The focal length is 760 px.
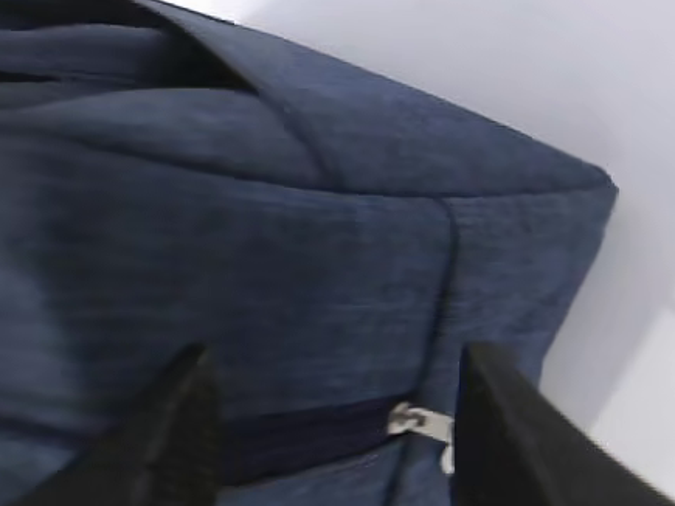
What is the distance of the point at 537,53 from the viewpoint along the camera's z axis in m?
0.24

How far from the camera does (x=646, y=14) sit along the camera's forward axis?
0.22 m

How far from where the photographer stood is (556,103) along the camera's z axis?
239 millimetres

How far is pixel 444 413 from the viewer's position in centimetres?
17.5

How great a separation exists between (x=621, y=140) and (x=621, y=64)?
0.02 meters

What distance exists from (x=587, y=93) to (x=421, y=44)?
2.65 inches

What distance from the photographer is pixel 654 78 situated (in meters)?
0.22

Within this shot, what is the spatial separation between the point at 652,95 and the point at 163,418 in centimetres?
18.1

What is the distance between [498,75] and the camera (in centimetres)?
25.2

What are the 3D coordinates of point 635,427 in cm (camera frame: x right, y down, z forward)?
(8.5, 5.0, 22.0)

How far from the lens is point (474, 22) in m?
0.26

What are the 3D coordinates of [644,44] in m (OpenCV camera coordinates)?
(0.089, -0.061, 0.222)

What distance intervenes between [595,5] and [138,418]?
197mm

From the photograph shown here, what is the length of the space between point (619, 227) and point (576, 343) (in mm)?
37

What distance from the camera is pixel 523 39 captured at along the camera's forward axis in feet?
0.81

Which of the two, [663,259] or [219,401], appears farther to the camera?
[663,259]

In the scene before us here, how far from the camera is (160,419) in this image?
9.2 cm

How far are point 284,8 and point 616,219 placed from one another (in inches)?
6.67

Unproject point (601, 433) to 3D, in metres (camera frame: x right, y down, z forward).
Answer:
(0.077, 0.053, 0.226)
